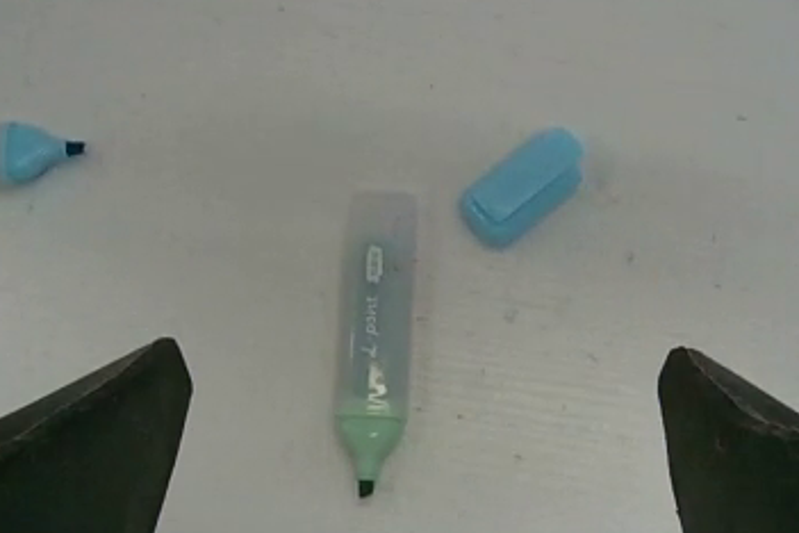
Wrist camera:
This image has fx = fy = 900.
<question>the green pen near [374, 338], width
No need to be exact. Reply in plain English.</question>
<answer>About 1 inch.</answer>
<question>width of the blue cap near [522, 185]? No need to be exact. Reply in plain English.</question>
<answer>1 inch</answer>
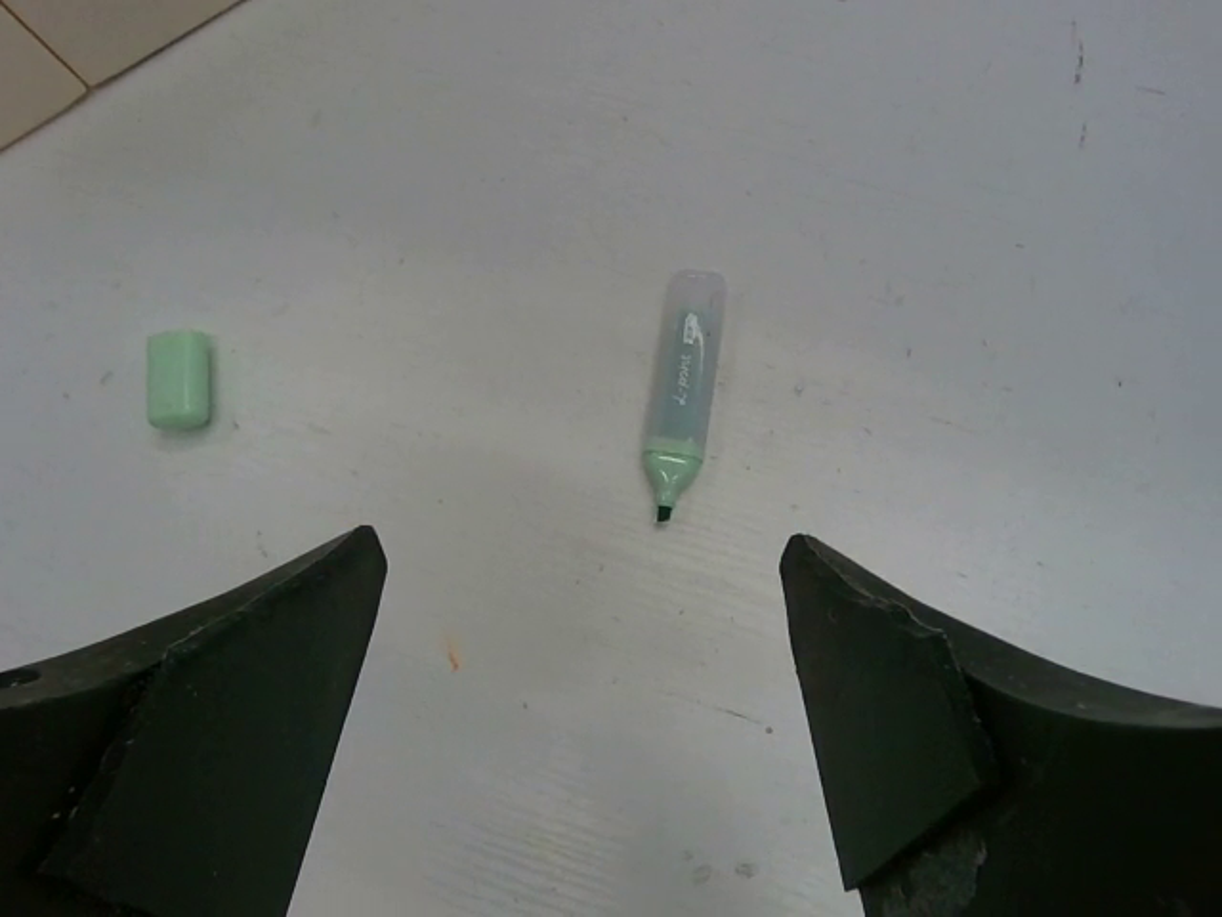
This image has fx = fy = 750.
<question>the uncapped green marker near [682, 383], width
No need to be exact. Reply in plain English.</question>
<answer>About 1 inch.</answer>
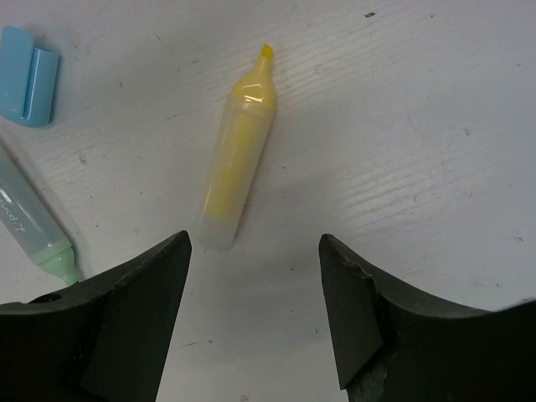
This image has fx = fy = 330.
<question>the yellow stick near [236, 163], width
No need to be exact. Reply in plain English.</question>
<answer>About 1 inch.</answer>
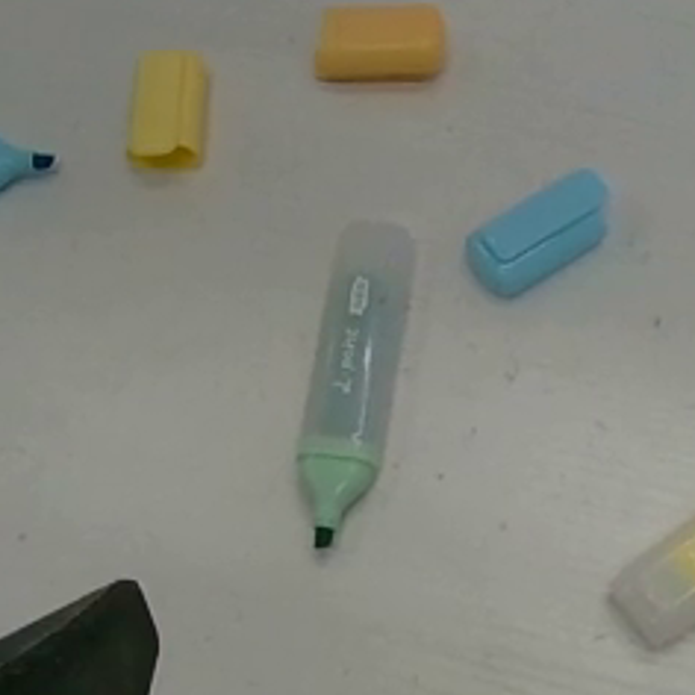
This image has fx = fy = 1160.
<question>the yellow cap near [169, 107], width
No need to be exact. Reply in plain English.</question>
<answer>About 1 inch.</answer>
